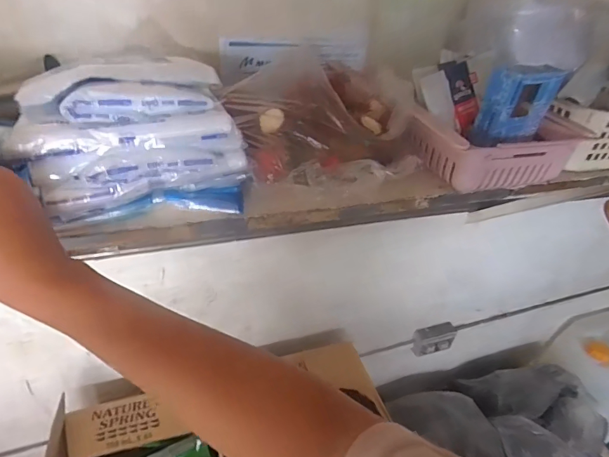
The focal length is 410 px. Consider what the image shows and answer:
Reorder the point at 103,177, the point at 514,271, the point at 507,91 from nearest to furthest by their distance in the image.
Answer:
the point at 103,177, the point at 507,91, the point at 514,271

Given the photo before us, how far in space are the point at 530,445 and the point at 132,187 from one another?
4.316ft

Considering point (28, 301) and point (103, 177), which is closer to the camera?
point (28, 301)

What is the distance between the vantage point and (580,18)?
57.0 centimetres

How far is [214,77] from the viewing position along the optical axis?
15.34 inches

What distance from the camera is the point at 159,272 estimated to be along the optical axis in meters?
0.76

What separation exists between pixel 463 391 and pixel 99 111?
51.11 inches

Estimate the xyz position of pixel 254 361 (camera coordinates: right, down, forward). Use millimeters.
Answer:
(-35, 92, 280)

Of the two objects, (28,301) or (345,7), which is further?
(345,7)

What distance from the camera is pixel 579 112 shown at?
49.7 cm

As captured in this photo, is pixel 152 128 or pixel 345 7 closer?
pixel 152 128

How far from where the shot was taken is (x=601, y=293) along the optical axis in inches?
50.49

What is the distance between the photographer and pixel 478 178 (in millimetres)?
446

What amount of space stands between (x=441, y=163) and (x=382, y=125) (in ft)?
0.26

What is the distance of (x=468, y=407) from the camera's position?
1184 millimetres

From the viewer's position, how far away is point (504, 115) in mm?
438

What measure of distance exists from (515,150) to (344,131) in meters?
0.18

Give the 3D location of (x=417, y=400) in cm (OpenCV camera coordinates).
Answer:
(34.1, 51.6, 122.0)

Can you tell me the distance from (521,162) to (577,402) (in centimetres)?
117.5

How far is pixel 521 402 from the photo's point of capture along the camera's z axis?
4.387 feet

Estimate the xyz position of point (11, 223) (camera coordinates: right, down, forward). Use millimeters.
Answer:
(-178, -3, 247)

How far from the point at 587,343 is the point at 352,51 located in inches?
58.53

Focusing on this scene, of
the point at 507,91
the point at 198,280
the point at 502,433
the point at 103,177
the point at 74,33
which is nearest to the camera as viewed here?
the point at 103,177
